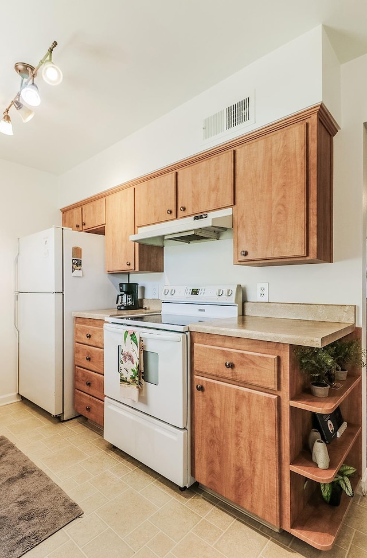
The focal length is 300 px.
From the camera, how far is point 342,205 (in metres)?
1.79

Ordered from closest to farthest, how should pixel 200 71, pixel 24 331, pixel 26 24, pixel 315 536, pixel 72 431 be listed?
pixel 315 536 → pixel 26 24 → pixel 200 71 → pixel 72 431 → pixel 24 331

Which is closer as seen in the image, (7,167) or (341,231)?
(341,231)

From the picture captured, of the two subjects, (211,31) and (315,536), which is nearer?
(315,536)

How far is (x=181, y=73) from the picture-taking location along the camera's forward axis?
1.96 m

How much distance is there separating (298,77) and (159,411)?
2.07 meters

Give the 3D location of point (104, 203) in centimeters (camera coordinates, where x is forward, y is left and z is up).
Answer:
(302, 79, 75)

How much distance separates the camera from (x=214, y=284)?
237cm

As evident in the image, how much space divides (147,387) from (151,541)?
73 centimetres

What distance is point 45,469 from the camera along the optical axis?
6.50 feet

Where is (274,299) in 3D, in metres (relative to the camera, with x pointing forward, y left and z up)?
(2.04, -0.62, -0.14)

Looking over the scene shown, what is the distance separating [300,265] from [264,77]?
45.8 inches

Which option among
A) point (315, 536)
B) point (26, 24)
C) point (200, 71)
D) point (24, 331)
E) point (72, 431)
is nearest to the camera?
point (315, 536)

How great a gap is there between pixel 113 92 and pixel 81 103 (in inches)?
11.3

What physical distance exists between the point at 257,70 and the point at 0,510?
2.90 metres

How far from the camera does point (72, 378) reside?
2.76m

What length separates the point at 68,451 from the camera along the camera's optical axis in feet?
7.20

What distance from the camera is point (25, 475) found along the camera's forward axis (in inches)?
75.4

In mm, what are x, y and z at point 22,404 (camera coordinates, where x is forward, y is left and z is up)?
(3135, 1667, -1291)

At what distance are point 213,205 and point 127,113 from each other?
1.08m

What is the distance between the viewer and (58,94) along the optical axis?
6.98ft

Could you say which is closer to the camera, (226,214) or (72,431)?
(226,214)

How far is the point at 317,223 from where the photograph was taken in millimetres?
1630
